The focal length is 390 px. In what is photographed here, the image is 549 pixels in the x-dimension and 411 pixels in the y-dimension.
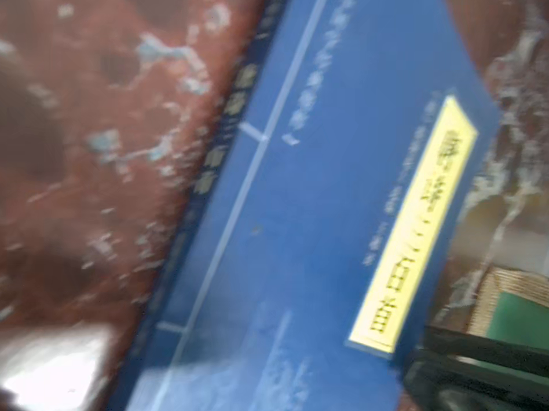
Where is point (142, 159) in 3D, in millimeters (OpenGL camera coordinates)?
(-31, 10, -87)

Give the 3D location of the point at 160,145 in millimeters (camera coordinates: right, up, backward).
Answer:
(-27, 13, -90)

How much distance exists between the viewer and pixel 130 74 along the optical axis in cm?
8.0

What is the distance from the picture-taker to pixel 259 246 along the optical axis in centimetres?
10.9

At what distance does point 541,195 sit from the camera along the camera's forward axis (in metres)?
0.343

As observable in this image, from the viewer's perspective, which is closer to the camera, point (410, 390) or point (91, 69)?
point (91, 69)

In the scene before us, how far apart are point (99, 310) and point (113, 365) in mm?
16

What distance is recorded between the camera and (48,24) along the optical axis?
0.066 meters

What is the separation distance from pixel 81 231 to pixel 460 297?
253 millimetres

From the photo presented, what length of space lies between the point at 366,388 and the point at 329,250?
2.73 inches

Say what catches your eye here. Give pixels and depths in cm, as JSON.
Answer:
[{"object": "cover", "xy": [278, 245], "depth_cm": 11.5}]

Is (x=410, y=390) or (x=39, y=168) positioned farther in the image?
(x=410, y=390)

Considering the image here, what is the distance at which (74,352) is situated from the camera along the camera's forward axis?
0.270 feet

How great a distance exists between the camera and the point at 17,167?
6.6 centimetres

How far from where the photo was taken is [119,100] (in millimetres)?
79

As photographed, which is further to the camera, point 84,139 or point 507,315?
point 507,315

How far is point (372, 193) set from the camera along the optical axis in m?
0.143

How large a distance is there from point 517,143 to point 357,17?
0.638ft
